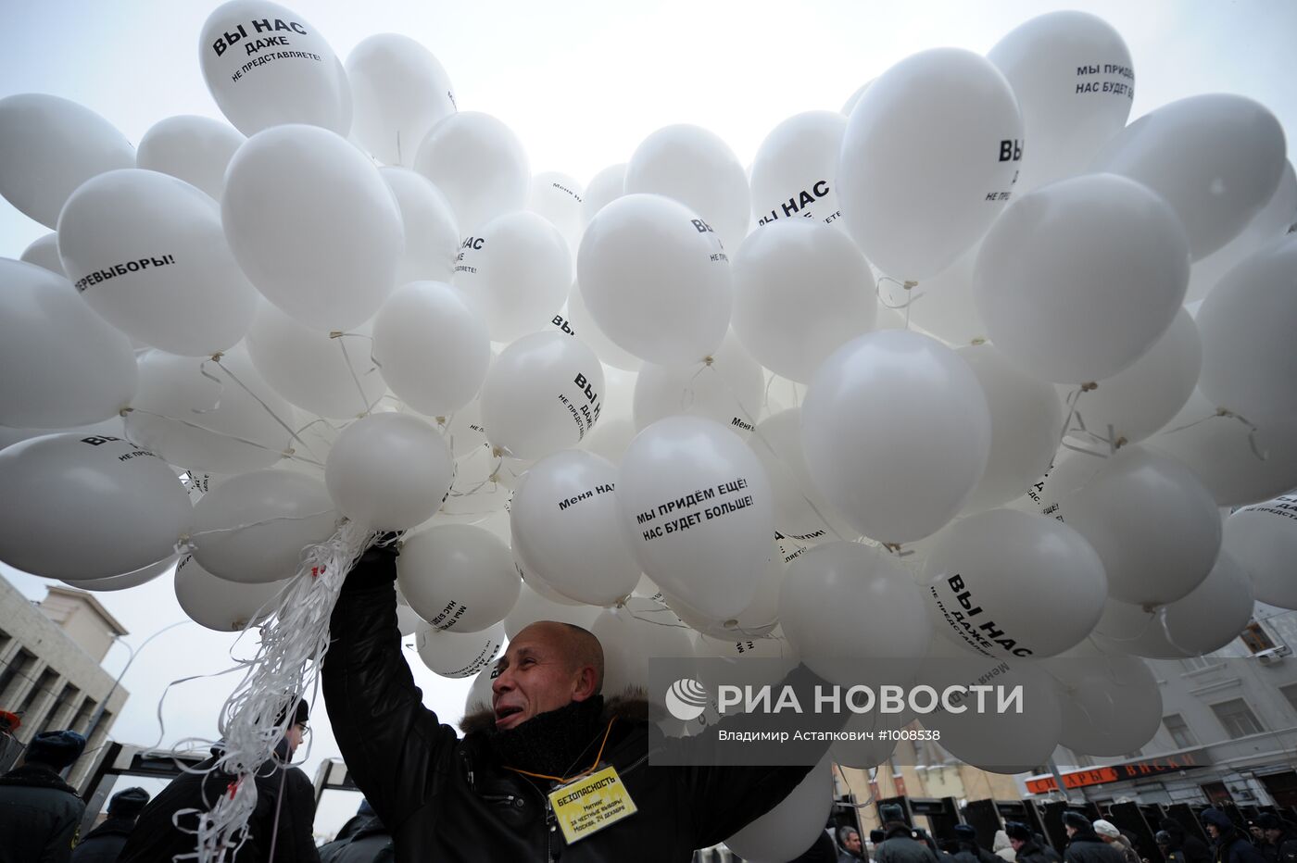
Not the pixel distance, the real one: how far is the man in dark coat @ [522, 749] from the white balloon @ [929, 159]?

The segment joining the man in dark coat @ [522, 749] and the white balloon @ [929, 159] has a length of 101.6 centimeters.

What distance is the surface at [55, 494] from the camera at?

The distance from the camera to the surface at [55, 494] is 96.6 centimeters.

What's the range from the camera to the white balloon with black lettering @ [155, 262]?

The range from the camera to the white balloon with black lettering @ [155, 262] is 97.8 centimeters.

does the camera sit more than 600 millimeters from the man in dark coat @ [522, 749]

Yes

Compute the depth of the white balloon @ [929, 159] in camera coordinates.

From the lens, the white balloon @ [929, 159] is about 95.4 centimeters away.

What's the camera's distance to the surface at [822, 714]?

The surface at [822, 714] appears at a camera distance of 108.0 centimeters.

